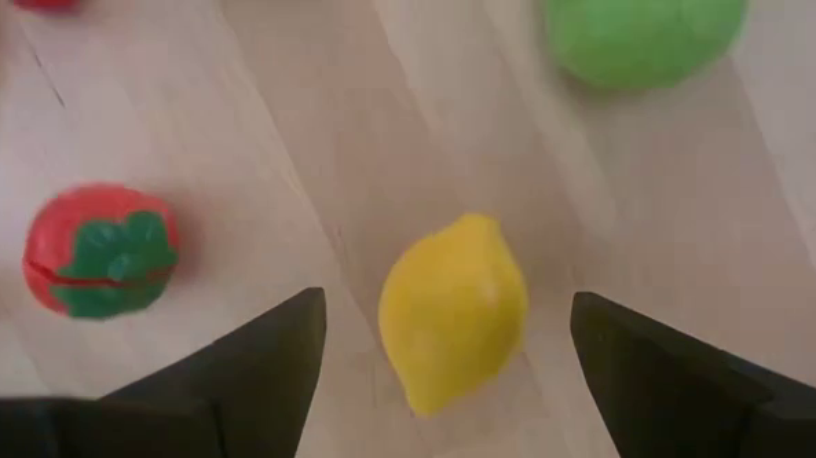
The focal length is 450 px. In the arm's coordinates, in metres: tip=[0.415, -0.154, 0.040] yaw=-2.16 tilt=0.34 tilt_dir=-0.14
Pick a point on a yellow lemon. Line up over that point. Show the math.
Yellow lemon: at (454, 301)
Where the gripper would land: (452, 313)
Gap right in the picture ≈ 0.001 m
Gap up in the picture ≈ 0.003 m
Picture right, in the arm's axes = (cos(yaw), sin(yaw)) = (cos(-2.16), sin(-2.16)) = (-0.556, -0.831)
Picture up, in the arm's axes = (-sin(yaw), cos(yaw)) = (0.831, -0.556)
Move = gap right × picture right + gap up × picture up = 0.001 × (-0.556, -0.831) + 0.003 × (0.831, -0.556) = (0.002, -0.002) m
Goal = tip + move = (0.415, -0.154) + (0.002, -0.002) = (0.417, -0.156) m
Distance to move = √(0.002² + (-0.002)²) = 0.003 m
Lined up before the move (within 0.02 m)? 0.003 < 0.02, so yes
